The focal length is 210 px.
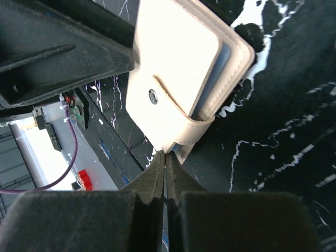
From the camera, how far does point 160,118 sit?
130 millimetres

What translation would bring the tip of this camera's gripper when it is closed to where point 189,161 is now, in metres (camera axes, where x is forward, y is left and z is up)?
(0.019, -0.019, -0.007)

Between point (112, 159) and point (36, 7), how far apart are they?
25.1 cm

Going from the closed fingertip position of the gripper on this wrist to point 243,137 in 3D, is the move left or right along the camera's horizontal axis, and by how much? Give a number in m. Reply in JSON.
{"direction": "right", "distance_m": 0.045}

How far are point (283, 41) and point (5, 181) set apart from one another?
263.4 cm

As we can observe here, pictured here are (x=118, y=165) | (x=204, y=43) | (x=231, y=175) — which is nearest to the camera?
(x=204, y=43)

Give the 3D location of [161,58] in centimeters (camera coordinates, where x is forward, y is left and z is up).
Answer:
(11.5, 0.4, 3.9)

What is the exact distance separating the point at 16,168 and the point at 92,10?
2586 millimetres

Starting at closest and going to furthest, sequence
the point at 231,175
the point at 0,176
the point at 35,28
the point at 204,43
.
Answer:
1. the point at 204,43
2. the point at 35,28
3. the point at 231,175
4. the point at 0,176

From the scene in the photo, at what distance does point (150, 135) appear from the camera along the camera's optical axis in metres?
0.155

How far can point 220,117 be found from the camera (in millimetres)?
127

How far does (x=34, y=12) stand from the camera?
0.103 meters

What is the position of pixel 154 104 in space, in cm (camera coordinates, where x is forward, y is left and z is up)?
(13.1, 0.9, 1.5)

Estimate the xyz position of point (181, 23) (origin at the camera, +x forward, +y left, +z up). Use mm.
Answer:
(95, -6, 49)

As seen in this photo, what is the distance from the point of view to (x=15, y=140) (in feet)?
7.695

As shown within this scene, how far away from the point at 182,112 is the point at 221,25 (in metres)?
0.046

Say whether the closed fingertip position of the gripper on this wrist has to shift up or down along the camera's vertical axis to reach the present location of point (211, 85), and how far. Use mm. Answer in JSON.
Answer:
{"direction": "up", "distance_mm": 41}

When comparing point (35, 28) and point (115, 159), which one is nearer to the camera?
point (35, 28)

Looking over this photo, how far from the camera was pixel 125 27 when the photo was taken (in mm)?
146

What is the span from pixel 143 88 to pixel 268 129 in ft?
0.267

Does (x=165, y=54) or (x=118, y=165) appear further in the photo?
(x=118, y=165)

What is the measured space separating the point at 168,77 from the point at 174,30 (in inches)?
0.95

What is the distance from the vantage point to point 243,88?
0.354ft

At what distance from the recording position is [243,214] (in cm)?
3.1

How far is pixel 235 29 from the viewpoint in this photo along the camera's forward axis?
0.099 meters

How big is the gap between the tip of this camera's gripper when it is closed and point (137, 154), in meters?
0.103

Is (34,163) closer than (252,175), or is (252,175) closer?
(252,175)
